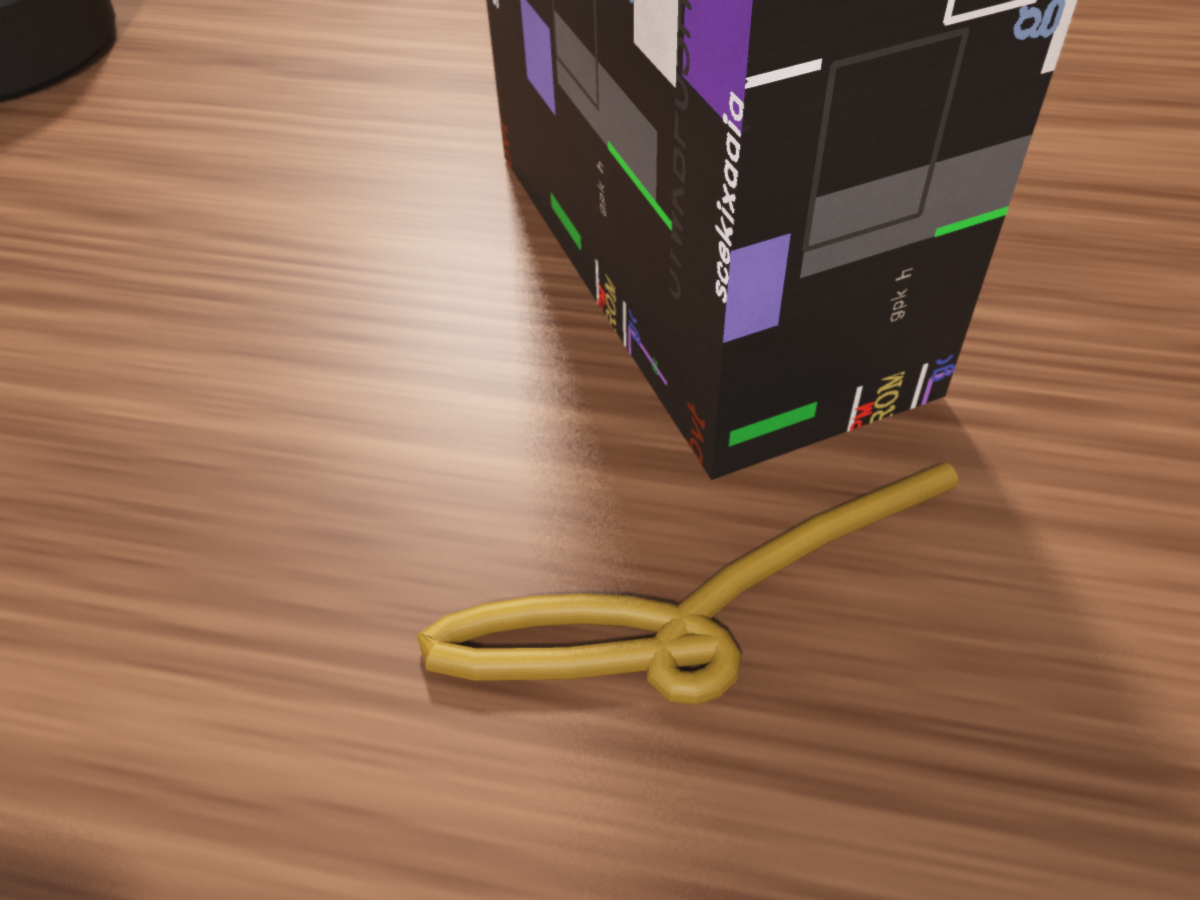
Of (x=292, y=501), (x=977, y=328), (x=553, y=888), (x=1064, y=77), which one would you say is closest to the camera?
(x=553, y=888)

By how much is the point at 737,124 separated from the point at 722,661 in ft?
0.323

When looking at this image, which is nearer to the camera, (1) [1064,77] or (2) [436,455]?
(2) [436,455]

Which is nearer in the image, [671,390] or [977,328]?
[671,390]

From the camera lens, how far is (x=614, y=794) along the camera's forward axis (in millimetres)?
186

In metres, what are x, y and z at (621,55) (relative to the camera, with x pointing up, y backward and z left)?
(0.078, -0.201, -0.004)

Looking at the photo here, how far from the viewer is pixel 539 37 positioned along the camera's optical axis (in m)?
0.246

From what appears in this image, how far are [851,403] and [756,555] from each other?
0.151ft

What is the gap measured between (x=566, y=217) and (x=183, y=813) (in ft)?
0.559

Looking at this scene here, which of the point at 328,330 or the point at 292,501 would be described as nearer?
the point at 292,501

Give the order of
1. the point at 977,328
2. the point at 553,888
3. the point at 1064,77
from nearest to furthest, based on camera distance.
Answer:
the point at 553,888
the point at 977,328
the point at 1064,77

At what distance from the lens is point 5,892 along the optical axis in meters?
0.177

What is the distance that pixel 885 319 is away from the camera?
215 mm

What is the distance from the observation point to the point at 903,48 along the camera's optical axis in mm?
165

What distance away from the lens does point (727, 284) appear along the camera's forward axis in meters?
0.188

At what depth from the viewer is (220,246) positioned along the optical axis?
0.967 ft

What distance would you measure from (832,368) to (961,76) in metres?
0.066

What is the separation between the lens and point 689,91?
0.581 ft

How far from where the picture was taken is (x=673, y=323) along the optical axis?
222 millimetres

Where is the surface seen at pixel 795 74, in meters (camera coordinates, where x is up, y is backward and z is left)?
(0.059, -0.160, -0.031)

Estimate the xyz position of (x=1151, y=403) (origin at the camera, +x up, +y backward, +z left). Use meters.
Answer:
(0.011, -0.244, -0.133)

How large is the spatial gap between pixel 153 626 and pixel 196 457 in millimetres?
46

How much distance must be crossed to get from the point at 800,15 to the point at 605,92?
0.071 metres
